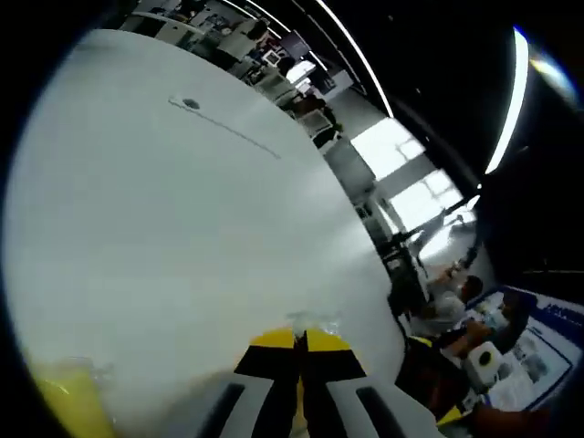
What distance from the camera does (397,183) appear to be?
424.1cm

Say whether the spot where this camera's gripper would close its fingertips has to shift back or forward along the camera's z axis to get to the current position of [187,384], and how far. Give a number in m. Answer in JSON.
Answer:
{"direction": "back", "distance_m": 0.039}

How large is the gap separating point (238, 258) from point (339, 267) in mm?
225

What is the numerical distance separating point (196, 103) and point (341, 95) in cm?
670.0

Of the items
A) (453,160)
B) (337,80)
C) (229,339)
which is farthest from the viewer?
(337,80)

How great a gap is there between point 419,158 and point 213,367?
5319mm

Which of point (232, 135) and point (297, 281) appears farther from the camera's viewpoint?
point (232, 135)

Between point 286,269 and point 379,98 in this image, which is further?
point 379,98

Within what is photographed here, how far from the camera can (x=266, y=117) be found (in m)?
0.552

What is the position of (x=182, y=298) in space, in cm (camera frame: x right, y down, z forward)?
(-9.0, 4.6, 12.1)

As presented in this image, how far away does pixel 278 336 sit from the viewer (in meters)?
0.093

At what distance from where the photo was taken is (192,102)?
0.821 feet

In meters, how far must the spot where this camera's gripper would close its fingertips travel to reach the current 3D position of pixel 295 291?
0.105

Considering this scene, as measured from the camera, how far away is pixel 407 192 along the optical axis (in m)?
4.091

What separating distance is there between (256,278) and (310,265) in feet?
0.365

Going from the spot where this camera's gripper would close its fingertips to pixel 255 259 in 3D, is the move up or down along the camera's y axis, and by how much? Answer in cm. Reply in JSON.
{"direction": "up", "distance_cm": 2.7}

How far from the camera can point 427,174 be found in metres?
3.817

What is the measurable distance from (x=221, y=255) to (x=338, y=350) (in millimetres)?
138

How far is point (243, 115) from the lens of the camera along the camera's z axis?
40.0 centimetres

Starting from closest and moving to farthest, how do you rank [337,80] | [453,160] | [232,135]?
[232,135] → [453,160] → [337,80]

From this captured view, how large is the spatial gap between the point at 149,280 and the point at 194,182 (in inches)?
4.89

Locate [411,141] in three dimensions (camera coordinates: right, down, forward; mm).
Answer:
(2901, -2542, 4015)

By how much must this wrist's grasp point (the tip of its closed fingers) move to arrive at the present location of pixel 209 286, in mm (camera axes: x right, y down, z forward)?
(-75, -10, 22)

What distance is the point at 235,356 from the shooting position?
0.128 m

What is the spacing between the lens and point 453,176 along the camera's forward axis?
10.885ft

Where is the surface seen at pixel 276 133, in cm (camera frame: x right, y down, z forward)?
(-7.6, -31.1, 51.1)
